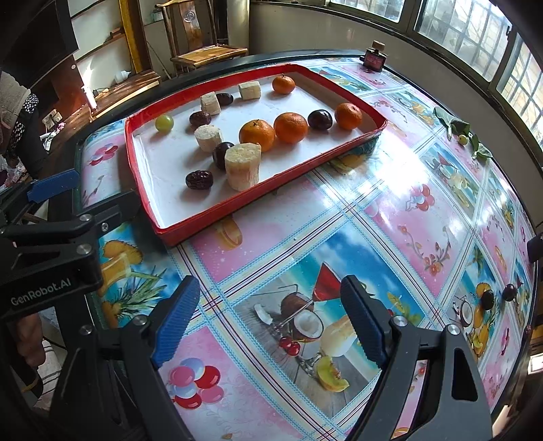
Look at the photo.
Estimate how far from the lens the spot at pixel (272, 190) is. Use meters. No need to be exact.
0.20 m
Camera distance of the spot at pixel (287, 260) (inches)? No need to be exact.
7 in
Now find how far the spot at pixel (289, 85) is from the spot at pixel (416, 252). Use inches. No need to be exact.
11 in
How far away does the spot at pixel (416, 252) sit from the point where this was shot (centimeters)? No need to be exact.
17 cm
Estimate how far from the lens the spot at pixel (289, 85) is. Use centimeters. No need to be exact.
26 cm
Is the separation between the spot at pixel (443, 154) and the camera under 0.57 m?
yes
